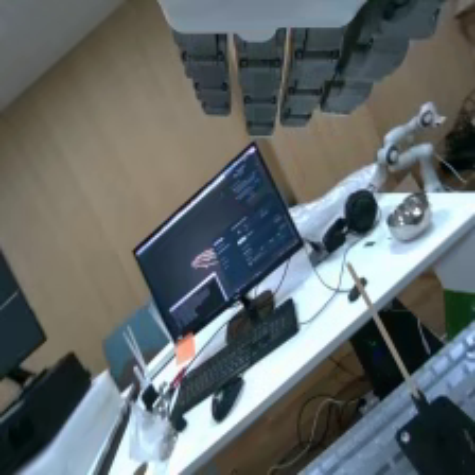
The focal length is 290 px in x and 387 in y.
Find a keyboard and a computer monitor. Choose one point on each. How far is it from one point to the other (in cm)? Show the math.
Keyboard: pixel (280, 325), depth ≈ 86.9 cm
Computer monitor: pixel (238, 227), depth ≈ 104.5 cm
Offset in the image plane ≈ 25.8 cm
Depth offset = 104.5 − 86.9 = 17.6 cm
Distance = √(offset in the image plane² + depth offset²) = √(25.8² + 17.6²) = 31.2 cm
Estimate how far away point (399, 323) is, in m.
1.01
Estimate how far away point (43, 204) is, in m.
2.81
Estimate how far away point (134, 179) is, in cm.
280.2
